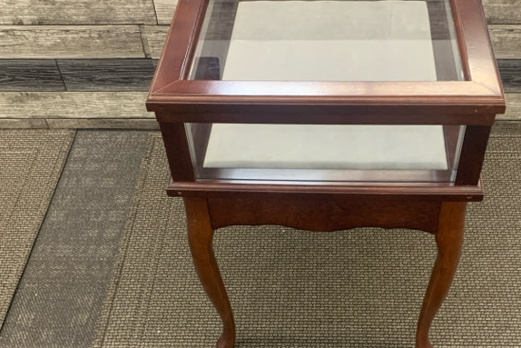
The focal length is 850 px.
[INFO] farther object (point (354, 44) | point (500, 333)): point (500, 333)
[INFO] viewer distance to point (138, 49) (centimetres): 176
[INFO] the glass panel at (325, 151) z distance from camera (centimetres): 121
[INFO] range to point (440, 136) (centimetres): 121
